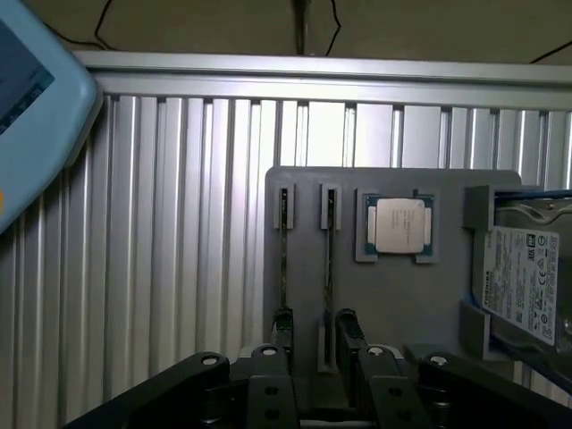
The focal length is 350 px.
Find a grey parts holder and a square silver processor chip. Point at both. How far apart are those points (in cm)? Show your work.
Grey parts holder: pixel (406, 299), depth ≈ 28.5 cm
Square silver processor chip: pixel (399, 216), depth ≈ 27.1 cm
Offset in the image plane ≈ 6.8 cm
Depth offset = 28.5 - 27.1 = 1.4 cm
Straight-line distance = sqrt(offset in the image plane^2 + depth offset^2) = sqrt(6.8^2 + 1.4^2) = 6.9 cm
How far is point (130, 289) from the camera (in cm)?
29.7
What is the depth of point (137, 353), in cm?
29.8
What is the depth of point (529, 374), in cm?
29.1
